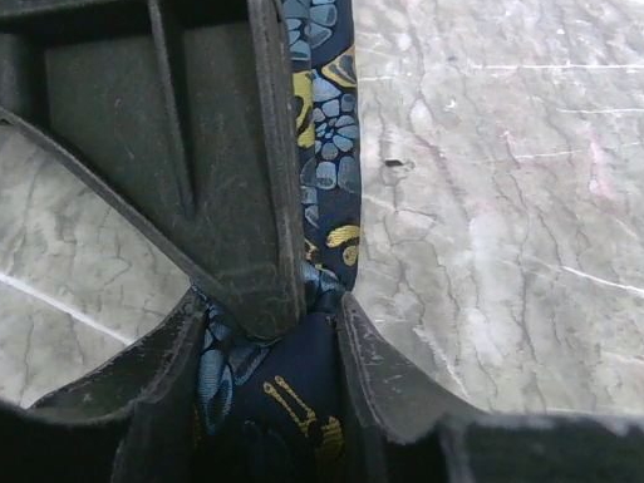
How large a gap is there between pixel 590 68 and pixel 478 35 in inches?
1.72

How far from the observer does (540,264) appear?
0.541ft

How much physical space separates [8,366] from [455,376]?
0.121 metres

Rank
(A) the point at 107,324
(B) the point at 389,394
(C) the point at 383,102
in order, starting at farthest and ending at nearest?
(C) the point at 383,102 → (A) the point at 107,324 → (B) the point at 389,394

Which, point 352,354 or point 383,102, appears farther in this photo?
point 383,102

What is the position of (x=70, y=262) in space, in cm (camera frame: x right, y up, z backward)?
(-7.5, -0.6, -16.0)

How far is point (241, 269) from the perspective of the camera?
0.123 metres

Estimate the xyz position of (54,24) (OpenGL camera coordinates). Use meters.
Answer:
(-0.059, 0.048, -0.117)

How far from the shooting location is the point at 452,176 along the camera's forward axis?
180mm

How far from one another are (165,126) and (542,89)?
14.4 cm

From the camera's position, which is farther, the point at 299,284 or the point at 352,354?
the point at 299,284

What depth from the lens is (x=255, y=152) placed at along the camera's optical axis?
122 millimetres

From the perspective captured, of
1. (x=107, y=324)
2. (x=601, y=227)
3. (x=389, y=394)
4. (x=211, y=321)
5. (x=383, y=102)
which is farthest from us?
(x=383, y=102)

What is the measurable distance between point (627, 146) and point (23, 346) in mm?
202

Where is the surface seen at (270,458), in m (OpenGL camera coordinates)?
(-0.010, -0.042, -0.104)

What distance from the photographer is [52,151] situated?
0.120m

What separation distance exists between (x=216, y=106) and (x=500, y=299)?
96 millimetres

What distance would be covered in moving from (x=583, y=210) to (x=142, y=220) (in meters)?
0.135

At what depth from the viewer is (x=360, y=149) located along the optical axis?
0.184 metres

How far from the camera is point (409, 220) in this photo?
0.171 metres

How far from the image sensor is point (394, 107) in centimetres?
19.4

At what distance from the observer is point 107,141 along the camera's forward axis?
124 mm

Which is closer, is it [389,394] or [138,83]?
[389,394]
